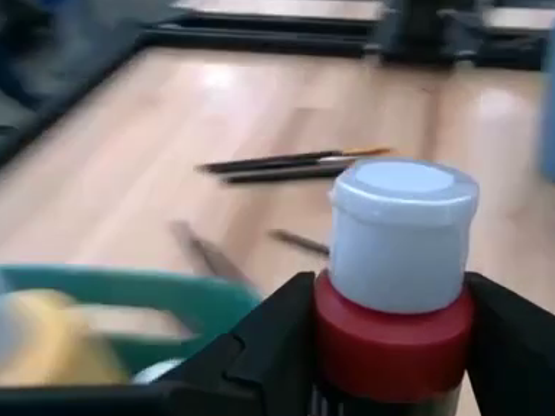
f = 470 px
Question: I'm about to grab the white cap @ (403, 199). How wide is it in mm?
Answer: about 24mm

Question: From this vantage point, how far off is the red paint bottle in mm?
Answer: about 81mm

